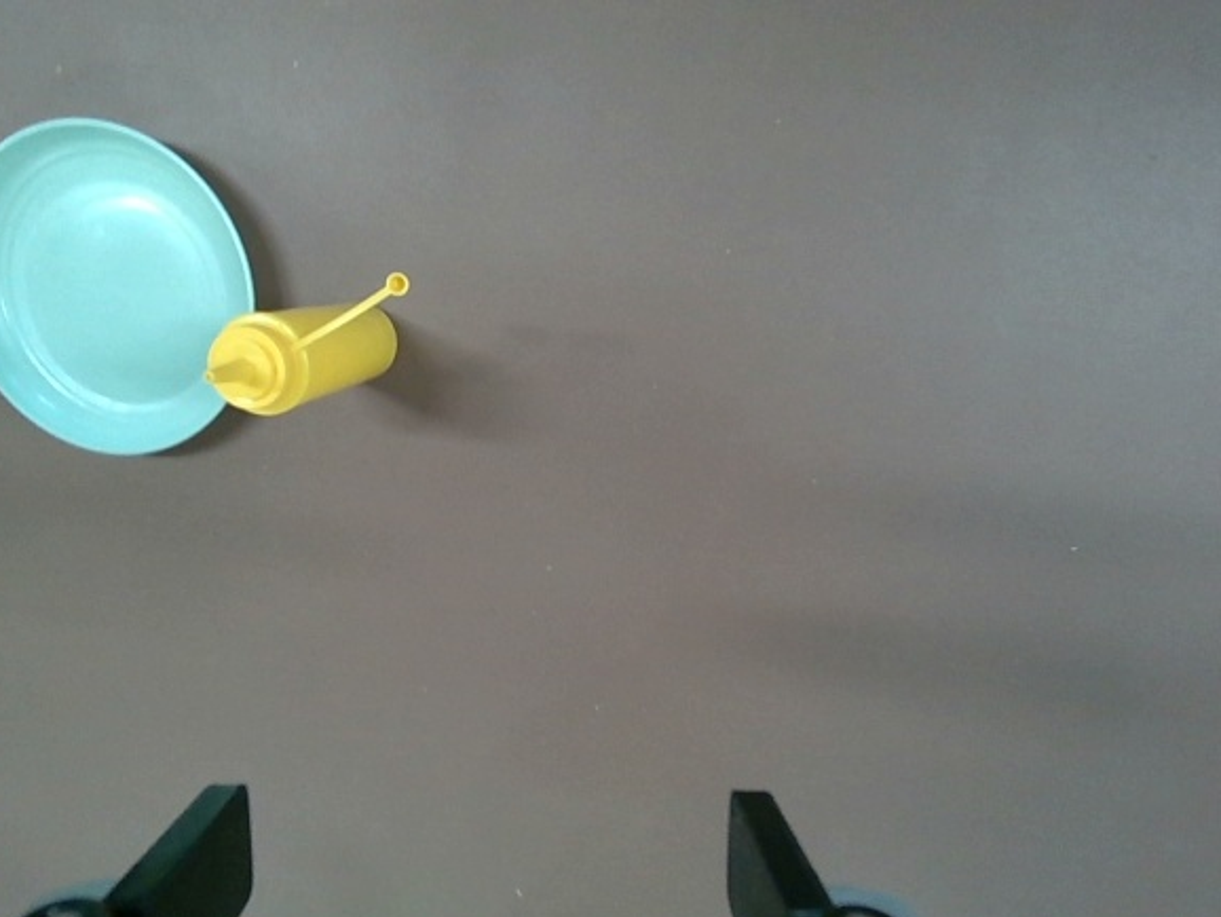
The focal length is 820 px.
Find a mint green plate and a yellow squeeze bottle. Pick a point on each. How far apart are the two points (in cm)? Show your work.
Mint green plate: pixel (96, 254), depth ~ 51.0 cm
Yellow squeeze bottle: pixel (275, 360), depth ~ 36.7 cm
Difference across the image ~ 18.7 cm
Depth difference = 51.0 - 36.7 = 14.3 cm
Distance = sqrt(difference across the image**2 + depth difference**2) = sqrt(18.7**2 + 14.3**2) = 23.5 cm
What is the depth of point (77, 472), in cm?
56.3
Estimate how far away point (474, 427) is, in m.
0.516
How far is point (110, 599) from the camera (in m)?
0.588
